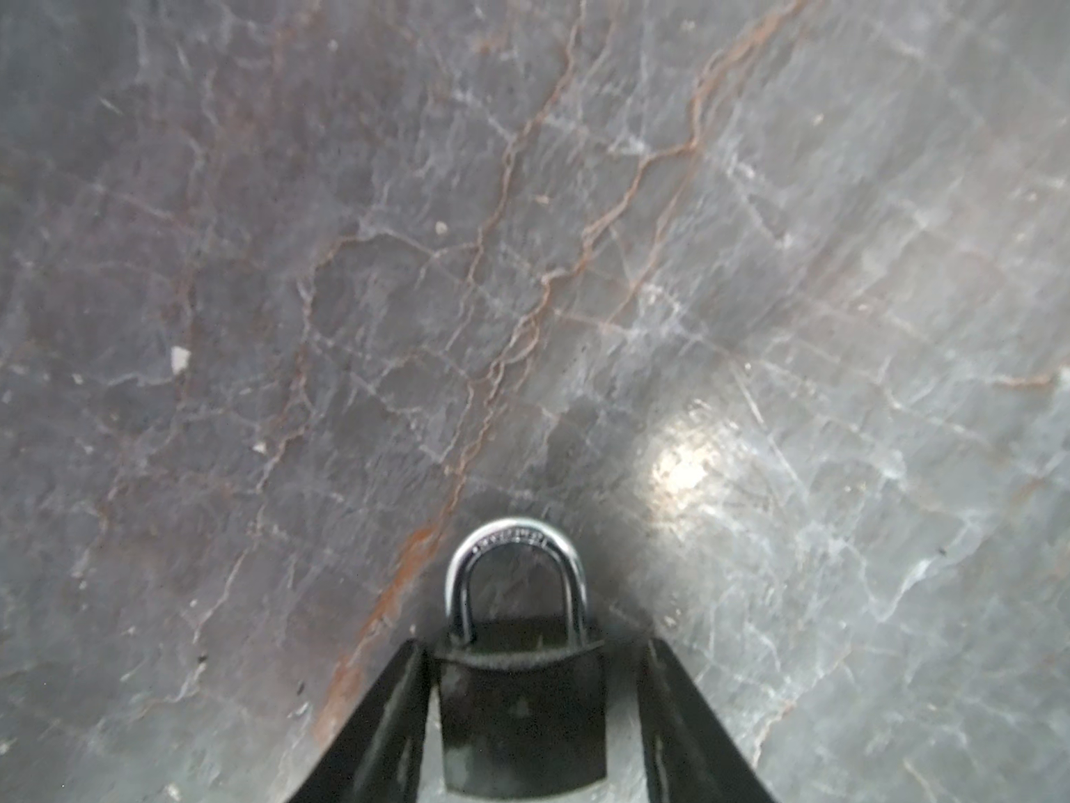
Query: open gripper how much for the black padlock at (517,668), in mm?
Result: approximately 31 mm
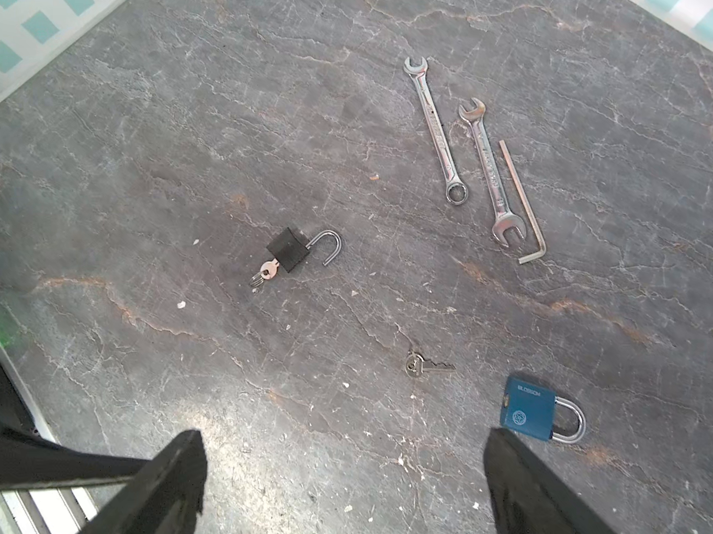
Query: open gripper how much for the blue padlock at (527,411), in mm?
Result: approximately 36 mm
